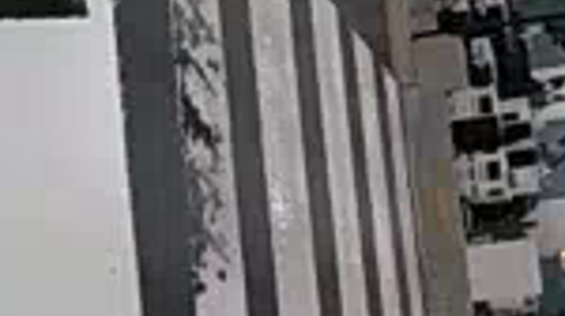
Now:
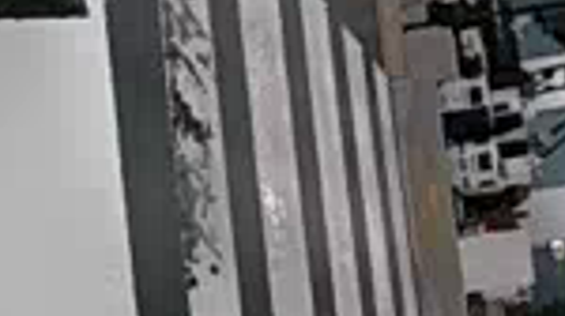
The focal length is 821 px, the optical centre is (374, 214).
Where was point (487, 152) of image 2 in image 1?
[496, 161]
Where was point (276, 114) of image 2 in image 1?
[286, 120]
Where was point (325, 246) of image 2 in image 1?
[333, 253]
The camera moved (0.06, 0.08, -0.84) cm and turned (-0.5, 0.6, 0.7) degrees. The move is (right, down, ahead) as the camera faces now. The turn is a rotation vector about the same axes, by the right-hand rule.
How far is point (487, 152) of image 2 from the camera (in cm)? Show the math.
Match in image 1: (496, 161)
Lens distortion: small
Without the rotation = (496, 161) rotated by (0.5, -0.6, -0.7) degrees = (487, 152)
Parallax in x = 487 - 487 = 0 px, too small to triangulate
Estimated depth: about 916.2 cm
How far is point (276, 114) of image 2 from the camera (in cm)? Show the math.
Match in image 1: (286, 120)
Lens distortion: small
Without the rotation = (286, 120) rotated by (0.5, -0.6, -0.7) degrees = (276, 114)
Parallax in x = 276 - 276 = 0 px, too small to triangulate
Estimated depth: about 353.1 cm
